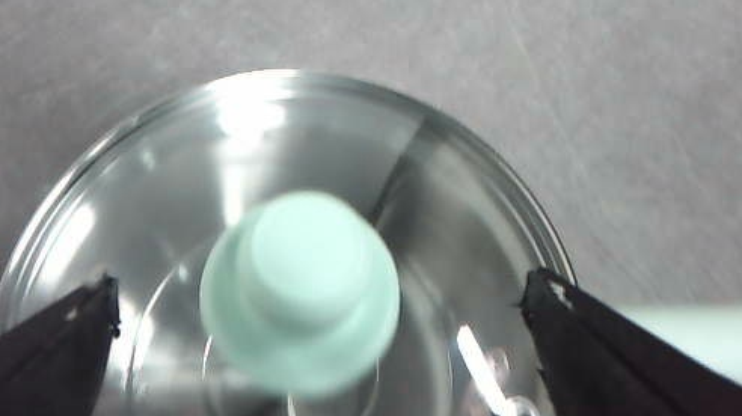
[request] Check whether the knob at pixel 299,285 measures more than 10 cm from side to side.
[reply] no
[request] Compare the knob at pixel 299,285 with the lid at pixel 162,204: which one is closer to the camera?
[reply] the knob
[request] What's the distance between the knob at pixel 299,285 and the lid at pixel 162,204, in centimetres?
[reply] 8.1 cm
